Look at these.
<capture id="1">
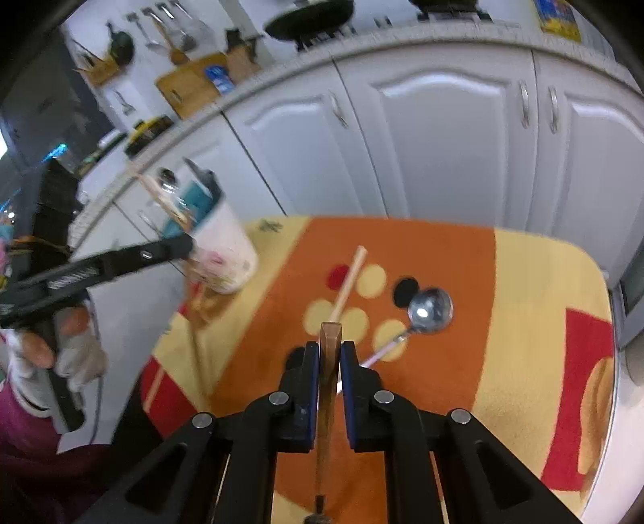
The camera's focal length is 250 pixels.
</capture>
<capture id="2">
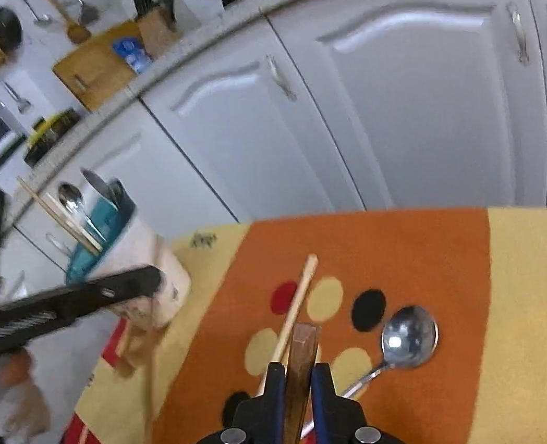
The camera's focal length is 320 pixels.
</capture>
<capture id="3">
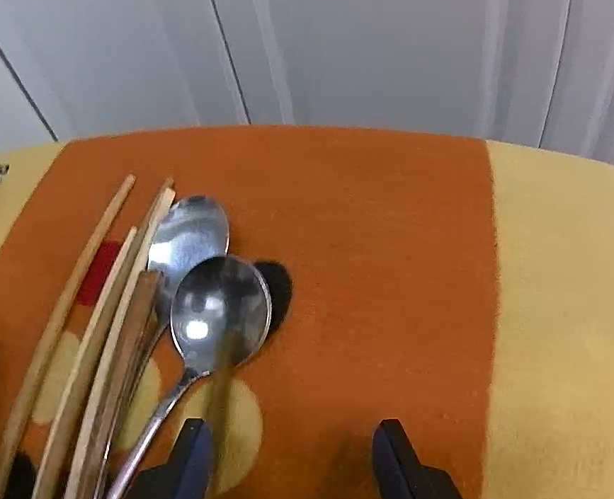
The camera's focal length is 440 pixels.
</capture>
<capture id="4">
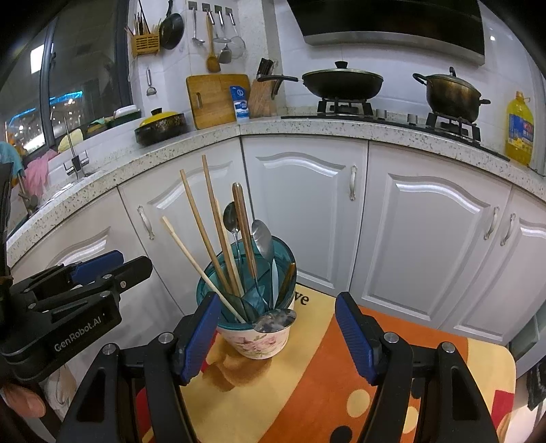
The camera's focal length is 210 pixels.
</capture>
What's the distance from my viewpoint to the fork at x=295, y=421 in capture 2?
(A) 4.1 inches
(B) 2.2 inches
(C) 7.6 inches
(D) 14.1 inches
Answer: A
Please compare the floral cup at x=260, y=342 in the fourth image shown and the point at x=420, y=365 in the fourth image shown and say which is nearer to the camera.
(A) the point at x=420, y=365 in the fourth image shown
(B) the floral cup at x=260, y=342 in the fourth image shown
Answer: A
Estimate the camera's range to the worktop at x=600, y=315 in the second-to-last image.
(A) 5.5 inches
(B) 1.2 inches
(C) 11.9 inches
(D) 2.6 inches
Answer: A
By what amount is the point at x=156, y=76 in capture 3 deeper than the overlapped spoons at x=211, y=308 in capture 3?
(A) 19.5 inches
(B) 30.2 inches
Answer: A
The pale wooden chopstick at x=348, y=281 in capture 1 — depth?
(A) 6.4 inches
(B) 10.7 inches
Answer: B
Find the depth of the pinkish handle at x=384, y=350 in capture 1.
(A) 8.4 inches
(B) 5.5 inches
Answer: A
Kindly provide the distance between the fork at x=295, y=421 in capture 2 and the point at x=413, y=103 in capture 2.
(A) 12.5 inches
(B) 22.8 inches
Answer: B
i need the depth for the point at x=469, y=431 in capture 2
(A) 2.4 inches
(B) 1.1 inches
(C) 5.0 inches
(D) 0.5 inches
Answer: C
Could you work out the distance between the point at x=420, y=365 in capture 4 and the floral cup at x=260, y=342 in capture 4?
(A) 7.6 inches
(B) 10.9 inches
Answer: A
